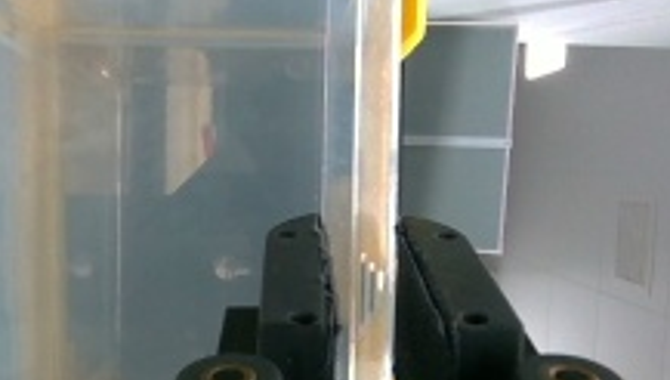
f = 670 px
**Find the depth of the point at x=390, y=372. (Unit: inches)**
The estimated depth of the point at x=390, y=372 from the camera is 3.4 inches.

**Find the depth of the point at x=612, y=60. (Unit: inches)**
The estimated depth of the point at x=612, y=60 from the camera is 95.9 inches.

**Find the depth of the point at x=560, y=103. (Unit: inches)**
The estimated depth of the point at x=560, y=103 from the camera is 105.9 inches.

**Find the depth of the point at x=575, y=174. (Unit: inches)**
The estimated depth of the point at x=575, y=174 from the camera is 103.2 inches.

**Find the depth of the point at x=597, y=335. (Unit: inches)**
The estimated depth of the point at x=597, y=335 from the camera is 100.6 inches.

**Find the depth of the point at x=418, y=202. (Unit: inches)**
The estimated depth of the point at x=418, y=202 from the camera is 84.6 inches.

